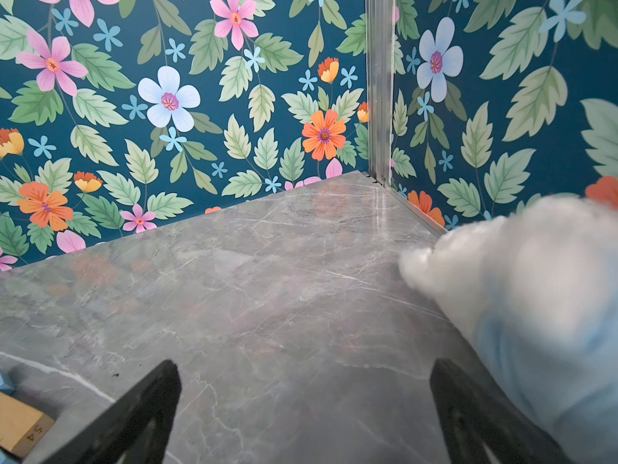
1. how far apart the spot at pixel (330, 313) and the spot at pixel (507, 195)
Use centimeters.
23.3 cm.
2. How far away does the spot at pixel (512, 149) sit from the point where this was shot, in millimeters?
289 mm.
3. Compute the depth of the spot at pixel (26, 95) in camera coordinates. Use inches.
13.2 in.
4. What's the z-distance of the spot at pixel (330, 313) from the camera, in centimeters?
26.5 cm.
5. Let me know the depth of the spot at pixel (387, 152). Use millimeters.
508 mm.
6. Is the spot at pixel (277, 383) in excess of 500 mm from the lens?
No.
